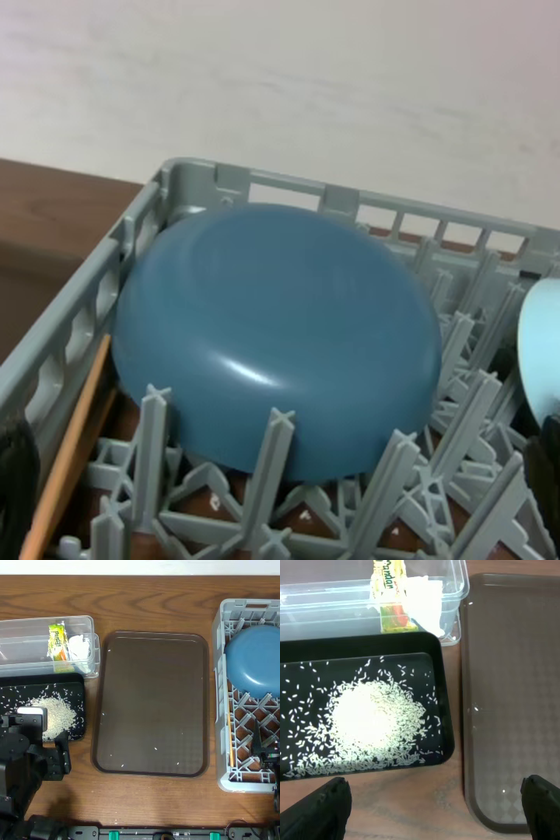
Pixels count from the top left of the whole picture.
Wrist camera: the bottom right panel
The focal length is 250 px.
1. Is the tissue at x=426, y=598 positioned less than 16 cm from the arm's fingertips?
no
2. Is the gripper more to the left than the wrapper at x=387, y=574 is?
no
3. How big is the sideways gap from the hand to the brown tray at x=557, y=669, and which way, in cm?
I'd say 18.6 cm right.
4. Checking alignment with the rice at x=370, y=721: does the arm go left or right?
My answer: left.
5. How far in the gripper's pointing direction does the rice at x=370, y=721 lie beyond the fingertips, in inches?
Something like 8.7 in.
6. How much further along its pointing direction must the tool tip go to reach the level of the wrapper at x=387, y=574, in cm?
32.8 cm ahead.
